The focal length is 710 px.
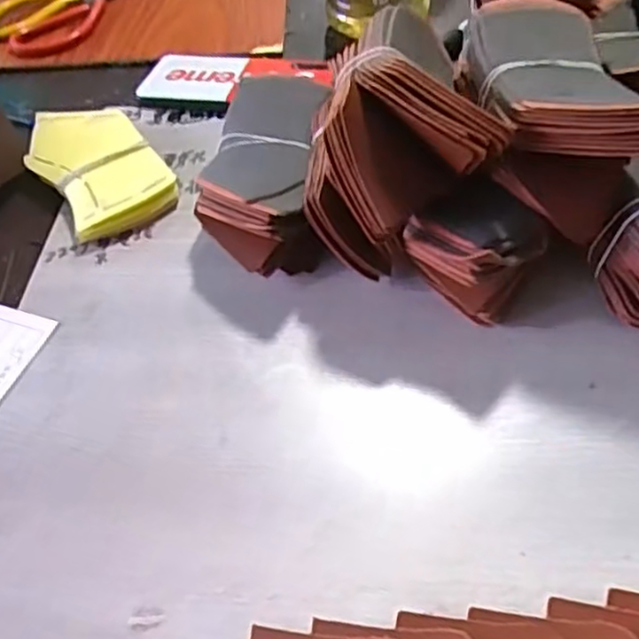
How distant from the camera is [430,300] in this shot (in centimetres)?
43.5

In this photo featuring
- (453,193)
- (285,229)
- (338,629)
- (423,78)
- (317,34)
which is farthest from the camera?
(317,34)

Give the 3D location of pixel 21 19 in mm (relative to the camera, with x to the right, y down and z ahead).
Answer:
(-281, -283, 677)

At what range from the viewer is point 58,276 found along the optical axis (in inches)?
18.74

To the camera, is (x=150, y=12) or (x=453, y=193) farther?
(x=150, y=12)

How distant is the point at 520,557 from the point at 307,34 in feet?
1.708

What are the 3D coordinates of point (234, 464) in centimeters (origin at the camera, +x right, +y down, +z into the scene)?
(-4.5, 7.8, 37.4)

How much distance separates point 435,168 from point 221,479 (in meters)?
0.206

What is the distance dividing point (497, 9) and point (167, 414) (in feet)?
0.993

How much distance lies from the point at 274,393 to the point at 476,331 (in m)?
0.125

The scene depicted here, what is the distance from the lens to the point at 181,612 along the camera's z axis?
0.323 metres

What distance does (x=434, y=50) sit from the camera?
456mm

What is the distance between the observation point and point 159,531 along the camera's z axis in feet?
1.152

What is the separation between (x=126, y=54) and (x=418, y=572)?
54.4cm

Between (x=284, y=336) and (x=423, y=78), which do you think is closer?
(x=423, y=78)

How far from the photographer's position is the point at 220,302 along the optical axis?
1.464 ft

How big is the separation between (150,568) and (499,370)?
0.705 ft

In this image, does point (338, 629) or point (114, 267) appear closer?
point (338, 629)

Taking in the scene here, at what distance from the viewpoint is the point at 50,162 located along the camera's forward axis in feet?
1.723

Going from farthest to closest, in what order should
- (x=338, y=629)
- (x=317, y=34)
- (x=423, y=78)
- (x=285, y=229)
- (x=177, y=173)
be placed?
(x=317, y=34)
(x=177, y=173)
(x=285, y=229)
(x=423, y=78)
(x=338, y=629)

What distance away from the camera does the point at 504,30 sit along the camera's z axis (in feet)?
1.364

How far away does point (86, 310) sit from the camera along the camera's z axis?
17.82 inches

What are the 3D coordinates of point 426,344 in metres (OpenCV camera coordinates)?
(0.064, 0.015, 0.416)
